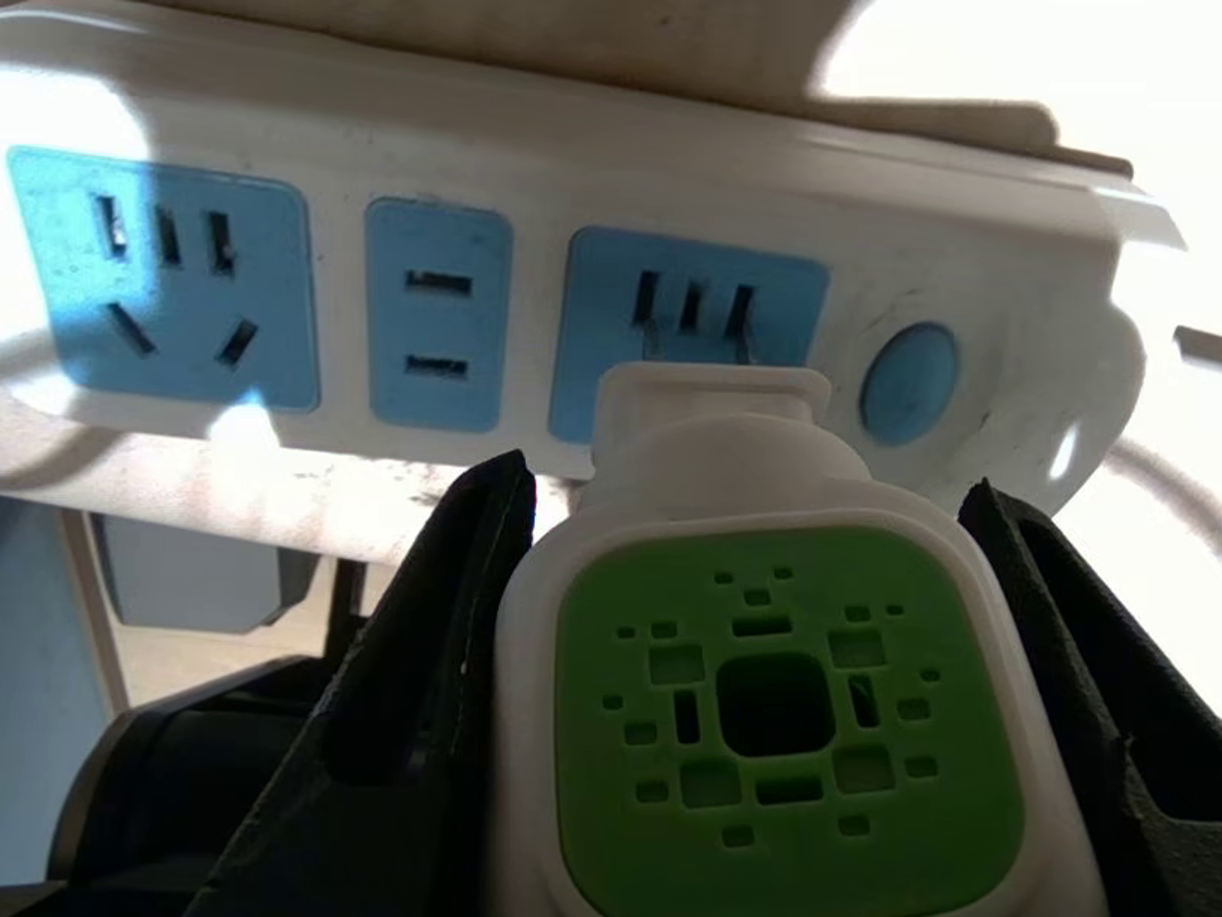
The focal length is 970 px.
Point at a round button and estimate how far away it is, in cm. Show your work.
Pixel: (909, 384)
Endpoints: (877, 441), (943, 326)
Size in the image = √((943 − 877)² + (441 − 326)²) = 133 px
True size ≈ 1.9 cm
Depth = focal length × true size ÷ size in the image = 970 × 1.9 ÷ 133 = 13.9 cm
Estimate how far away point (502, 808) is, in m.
0.081
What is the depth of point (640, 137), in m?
0.128
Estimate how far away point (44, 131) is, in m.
0.119
